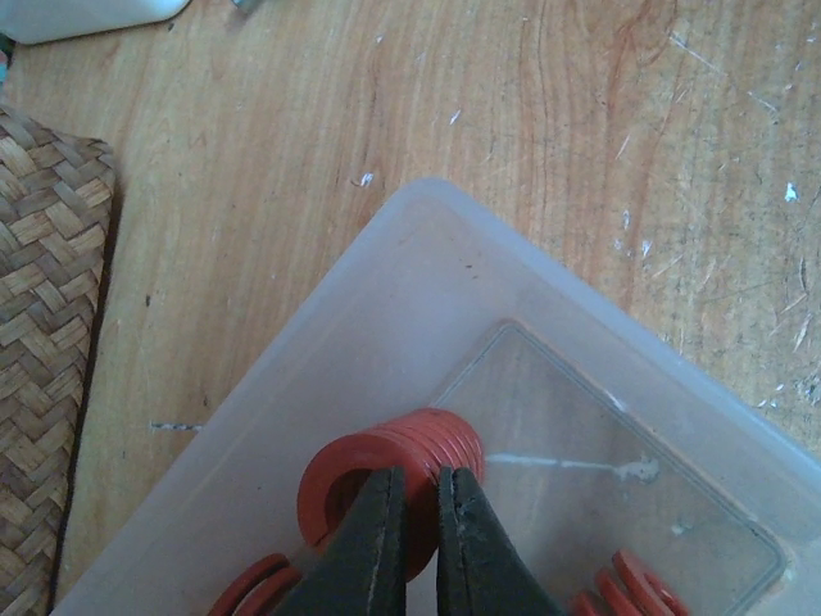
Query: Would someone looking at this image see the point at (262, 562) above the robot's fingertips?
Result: no
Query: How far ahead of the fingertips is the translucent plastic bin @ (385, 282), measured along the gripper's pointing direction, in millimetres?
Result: 16 millimetres
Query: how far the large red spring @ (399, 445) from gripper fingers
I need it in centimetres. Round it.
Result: 1 centimetre
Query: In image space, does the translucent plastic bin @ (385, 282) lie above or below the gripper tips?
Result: above
